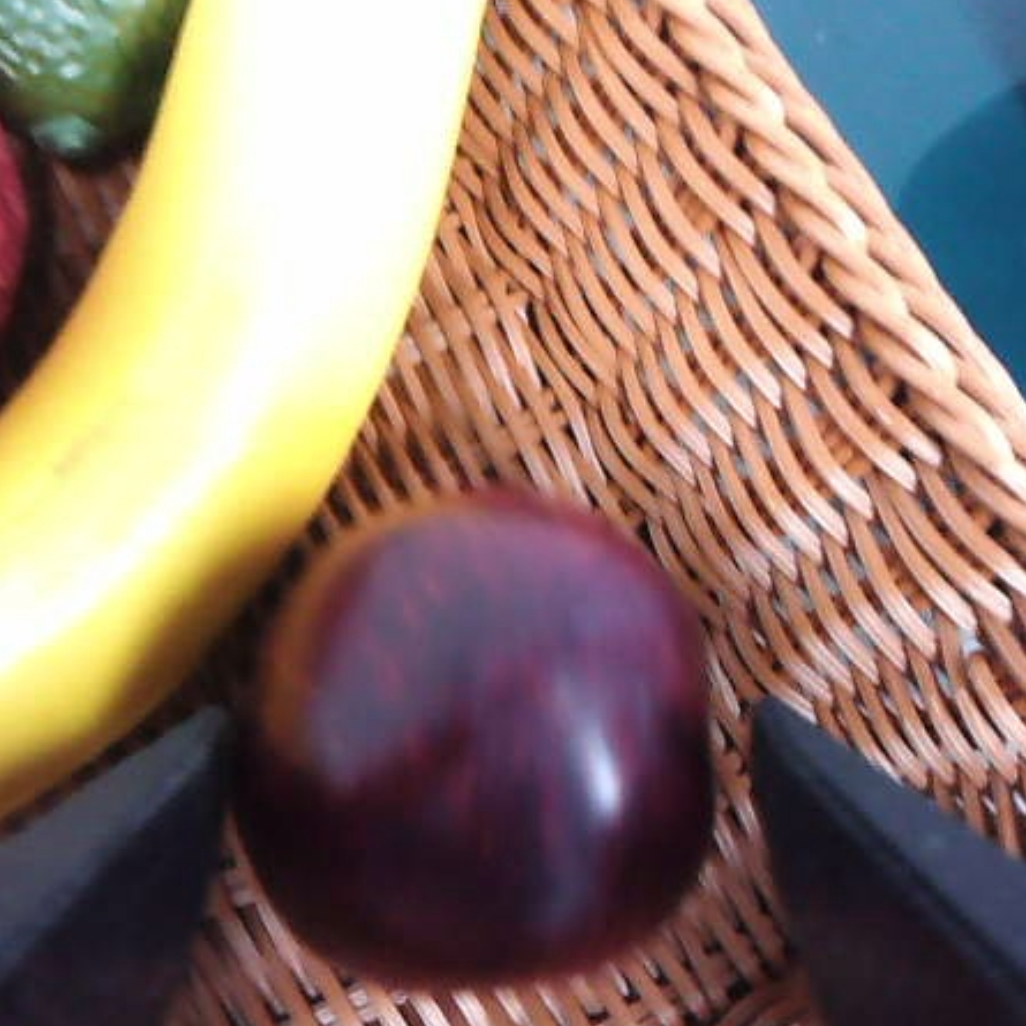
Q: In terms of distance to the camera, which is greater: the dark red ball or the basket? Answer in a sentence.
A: Of the dark red ball and the basket, the one with the larger depth is the basket.
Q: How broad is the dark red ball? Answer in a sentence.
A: The real-world width of the dark red ball is close to 5.4 cm.
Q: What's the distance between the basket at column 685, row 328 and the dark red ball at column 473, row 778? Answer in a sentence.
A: From the basket at column 685, row 328 to the dark red ball at column 473, row 778 it is 8.0 cm.
